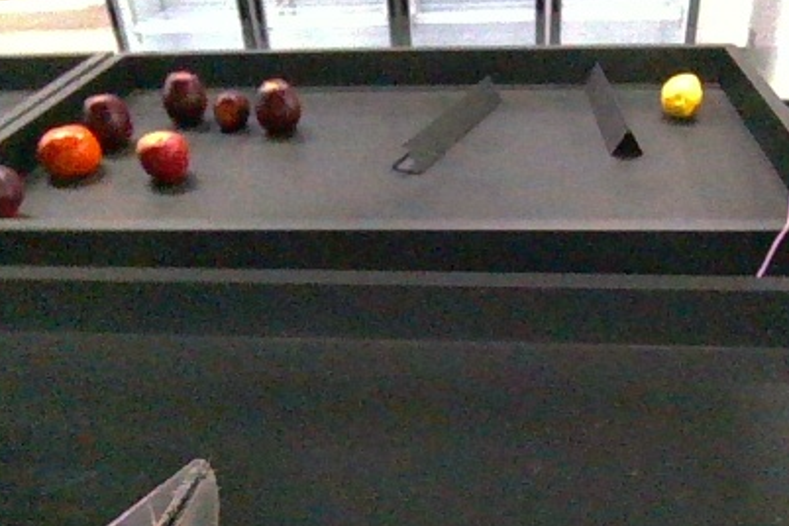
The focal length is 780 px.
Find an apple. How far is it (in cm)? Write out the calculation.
Pixel: (161, 152)
Edge pixels: (163, 130), (163, 183)
Size in pixels = 183 − 130 = 53 px
Actual size ≈ 7.9 cm
Distance = focal length × actual size ÷ size in pixels = 780 × 7.9 ÷ 53 = 116.3 cm
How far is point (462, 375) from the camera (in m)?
0.785
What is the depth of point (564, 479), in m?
0.662
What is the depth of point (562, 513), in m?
0.630
